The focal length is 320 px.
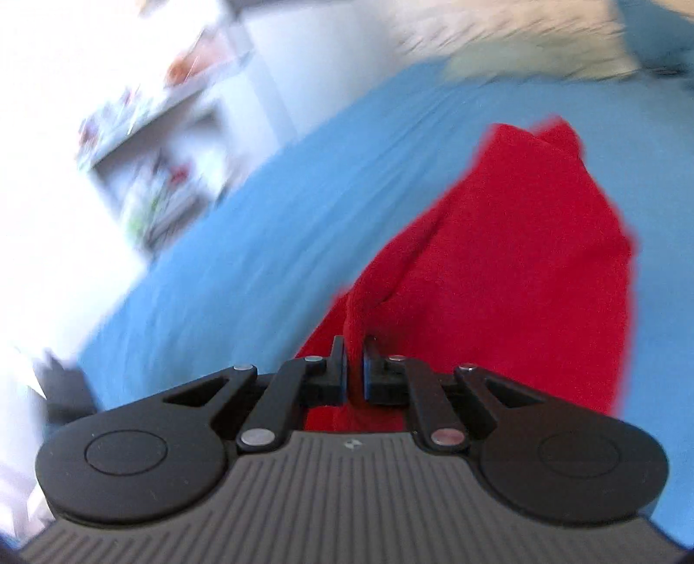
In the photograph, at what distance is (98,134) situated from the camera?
0.685 m

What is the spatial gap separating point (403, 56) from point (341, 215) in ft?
4.733

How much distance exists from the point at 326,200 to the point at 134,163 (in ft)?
2.723

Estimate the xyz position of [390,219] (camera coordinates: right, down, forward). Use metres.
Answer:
(0.045, -0.066, 0.380)

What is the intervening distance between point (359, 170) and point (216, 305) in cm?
31.0

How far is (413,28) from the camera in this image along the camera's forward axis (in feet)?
3.803

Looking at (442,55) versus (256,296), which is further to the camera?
(442,55)

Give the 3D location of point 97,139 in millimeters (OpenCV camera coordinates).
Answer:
(-790, -418, 693)

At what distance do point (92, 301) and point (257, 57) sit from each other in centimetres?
97.6

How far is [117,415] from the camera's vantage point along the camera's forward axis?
0.176 feet

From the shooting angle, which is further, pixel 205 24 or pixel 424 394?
pixel 205 24

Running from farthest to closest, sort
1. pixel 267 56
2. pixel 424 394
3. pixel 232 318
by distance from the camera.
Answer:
pixel 267 56 > pixel 232 318 > pixel 424 394

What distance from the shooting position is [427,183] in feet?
1.364

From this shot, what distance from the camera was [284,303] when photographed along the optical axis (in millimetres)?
332

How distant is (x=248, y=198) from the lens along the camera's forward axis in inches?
21.82

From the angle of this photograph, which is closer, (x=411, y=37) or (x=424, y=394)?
(x=424, y=394)

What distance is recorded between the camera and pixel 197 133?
0.988 m

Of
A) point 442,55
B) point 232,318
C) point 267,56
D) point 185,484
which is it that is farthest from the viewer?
point 442,55

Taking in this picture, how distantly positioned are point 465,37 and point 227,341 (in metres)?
1.462

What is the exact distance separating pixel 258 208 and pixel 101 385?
1.238 feet

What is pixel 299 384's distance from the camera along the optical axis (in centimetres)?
8.1

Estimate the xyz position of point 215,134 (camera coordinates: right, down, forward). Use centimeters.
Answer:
(-51.4, -52.4, 104.6)

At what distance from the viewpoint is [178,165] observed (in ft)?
3.172
